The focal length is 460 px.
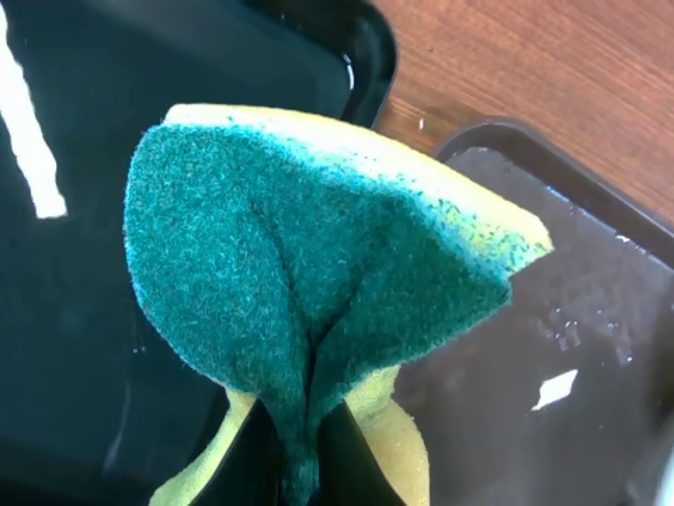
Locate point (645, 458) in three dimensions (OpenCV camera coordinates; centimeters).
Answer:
(20.2, 13.5, 31.2)

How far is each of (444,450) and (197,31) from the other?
25.9 cm

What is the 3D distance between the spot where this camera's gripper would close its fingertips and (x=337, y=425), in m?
0.020

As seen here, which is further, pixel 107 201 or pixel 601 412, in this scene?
pixel 601 412

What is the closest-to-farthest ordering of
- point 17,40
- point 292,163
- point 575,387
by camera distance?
point 292,163 < point 17,40 < point 575,387

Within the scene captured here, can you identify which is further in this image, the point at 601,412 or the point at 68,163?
the point at 601,412

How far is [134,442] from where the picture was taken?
211 millimetres

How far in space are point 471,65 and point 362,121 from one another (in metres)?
0.093

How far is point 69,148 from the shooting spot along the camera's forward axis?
19.8 cm

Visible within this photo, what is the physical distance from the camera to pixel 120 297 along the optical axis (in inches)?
8.16

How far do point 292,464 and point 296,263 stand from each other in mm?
36

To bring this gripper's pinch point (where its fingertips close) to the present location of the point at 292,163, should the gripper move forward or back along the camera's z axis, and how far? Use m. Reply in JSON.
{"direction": "back", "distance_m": 0.019}

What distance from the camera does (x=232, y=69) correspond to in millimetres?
219

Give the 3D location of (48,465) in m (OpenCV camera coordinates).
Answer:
(-0.133, 0.098, 0.199)

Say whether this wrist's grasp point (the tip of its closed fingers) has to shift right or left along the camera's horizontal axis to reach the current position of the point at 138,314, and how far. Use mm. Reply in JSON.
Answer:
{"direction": "left", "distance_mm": 87}

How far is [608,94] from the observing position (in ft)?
0.966

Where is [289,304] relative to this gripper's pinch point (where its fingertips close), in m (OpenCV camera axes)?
(-0.001, -0.024, -0.008)

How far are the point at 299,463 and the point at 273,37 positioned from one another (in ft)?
0.675

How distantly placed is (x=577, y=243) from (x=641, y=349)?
3.38 inches

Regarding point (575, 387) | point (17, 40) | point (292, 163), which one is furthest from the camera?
point (575, 387)

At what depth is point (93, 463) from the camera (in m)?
0.205

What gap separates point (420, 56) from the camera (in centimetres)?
25.4

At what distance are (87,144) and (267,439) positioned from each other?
0.183 m

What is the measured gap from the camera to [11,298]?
193mm

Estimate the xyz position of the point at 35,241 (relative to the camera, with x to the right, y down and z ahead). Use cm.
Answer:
(-13.6, -0.5, 19.5)

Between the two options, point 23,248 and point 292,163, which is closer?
point 292,163

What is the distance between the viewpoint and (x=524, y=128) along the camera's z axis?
25.9cm
